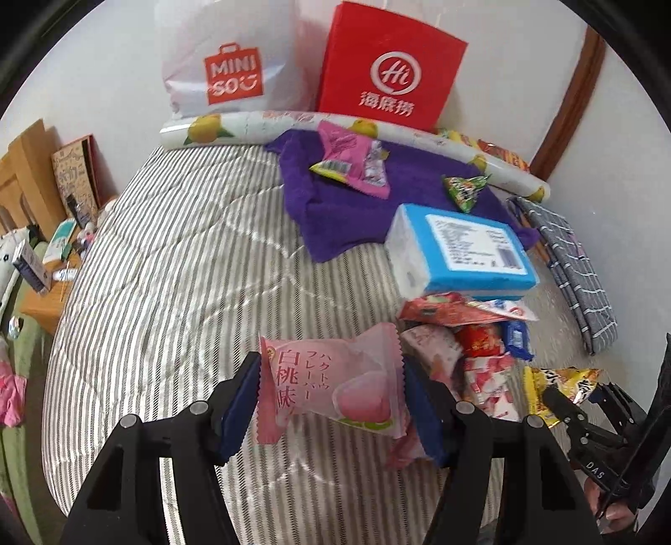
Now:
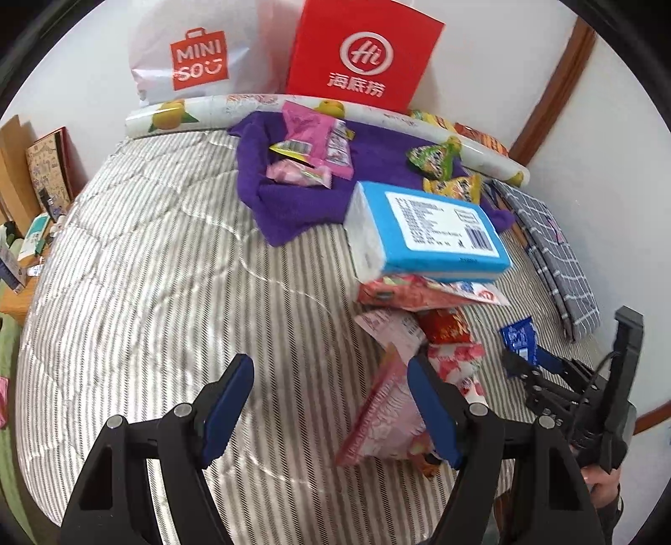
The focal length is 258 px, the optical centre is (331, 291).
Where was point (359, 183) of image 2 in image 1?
[402, 206]
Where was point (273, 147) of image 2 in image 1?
[313, 166]
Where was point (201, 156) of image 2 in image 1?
[240, 171]
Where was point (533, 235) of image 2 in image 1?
[555, 251]
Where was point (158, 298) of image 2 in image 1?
[208, 310]
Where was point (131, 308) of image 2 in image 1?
[178, 320]
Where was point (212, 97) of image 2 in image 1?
[249, 113]
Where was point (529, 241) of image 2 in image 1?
[552, 257]
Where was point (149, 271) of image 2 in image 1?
[196, 284]
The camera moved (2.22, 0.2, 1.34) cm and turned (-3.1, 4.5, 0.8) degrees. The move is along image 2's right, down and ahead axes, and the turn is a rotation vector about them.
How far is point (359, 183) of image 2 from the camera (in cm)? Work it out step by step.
In image 1: (402, 206)
Lens distortion: too large to triangulate
Estimated depth ≈ 21.1 cm
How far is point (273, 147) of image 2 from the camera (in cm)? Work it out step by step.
In image 1: (313, 166)
Lens distortion: too large to triangulate
Estimated depth ≈ 26.4 cm
